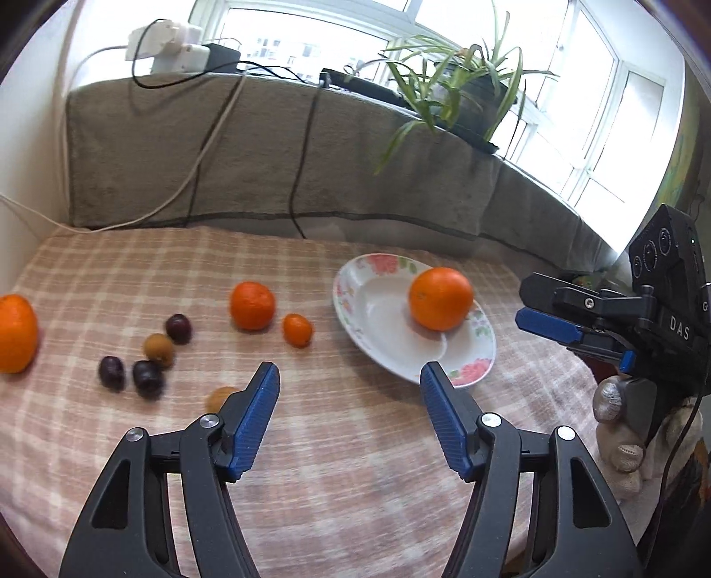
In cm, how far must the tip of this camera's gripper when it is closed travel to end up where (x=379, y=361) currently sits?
7.3

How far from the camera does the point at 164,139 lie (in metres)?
0.226

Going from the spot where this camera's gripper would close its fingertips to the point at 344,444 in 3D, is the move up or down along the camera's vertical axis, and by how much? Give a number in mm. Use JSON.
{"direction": "down", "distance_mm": 71}

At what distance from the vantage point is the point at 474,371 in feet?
0.740

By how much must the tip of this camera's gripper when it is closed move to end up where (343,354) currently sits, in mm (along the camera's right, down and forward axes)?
(-5, 17, 107)

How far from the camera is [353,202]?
14.36 inches

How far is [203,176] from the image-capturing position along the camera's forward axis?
278mm

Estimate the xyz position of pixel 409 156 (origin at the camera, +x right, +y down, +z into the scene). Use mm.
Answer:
(82, -189, 333)

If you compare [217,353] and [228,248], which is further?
[228,248]

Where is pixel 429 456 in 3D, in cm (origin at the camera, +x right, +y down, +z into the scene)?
(6.1, 12.5, 17.8)

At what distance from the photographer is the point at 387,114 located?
28.4cm

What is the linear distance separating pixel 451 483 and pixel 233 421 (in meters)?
0.179

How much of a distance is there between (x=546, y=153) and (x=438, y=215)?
5.112 feet

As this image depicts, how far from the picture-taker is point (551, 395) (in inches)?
10.28

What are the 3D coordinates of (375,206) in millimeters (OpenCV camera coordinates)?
(36, -127, 379)

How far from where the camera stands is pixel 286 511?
12.5cm

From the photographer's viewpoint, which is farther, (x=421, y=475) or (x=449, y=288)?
(x=449, y=288)

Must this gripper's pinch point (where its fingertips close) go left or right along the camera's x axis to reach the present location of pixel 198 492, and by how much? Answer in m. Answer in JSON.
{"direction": "left", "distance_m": 0.036}

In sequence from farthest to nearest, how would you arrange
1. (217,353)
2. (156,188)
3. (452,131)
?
(452,131) → (156,188) → (217,353)

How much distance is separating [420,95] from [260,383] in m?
0.270

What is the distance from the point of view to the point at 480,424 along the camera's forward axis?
0.072 metres

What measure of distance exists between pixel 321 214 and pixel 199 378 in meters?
0.267

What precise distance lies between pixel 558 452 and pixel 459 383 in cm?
16.1

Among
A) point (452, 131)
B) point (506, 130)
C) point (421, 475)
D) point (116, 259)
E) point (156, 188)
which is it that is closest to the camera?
point (421, 475)

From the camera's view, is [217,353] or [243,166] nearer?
[217,353]

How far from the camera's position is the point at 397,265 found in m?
0.322

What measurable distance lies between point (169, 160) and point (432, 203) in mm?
370
